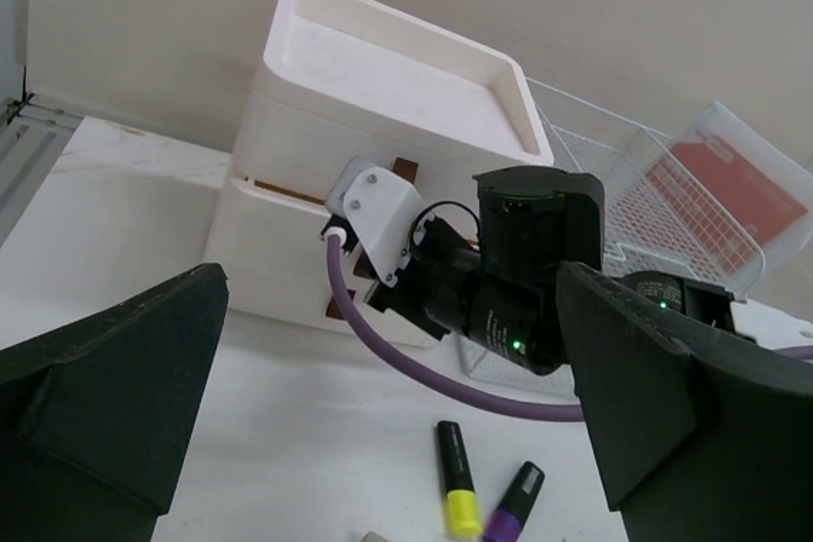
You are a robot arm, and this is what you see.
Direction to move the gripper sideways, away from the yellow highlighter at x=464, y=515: left.
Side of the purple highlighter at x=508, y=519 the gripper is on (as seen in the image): left
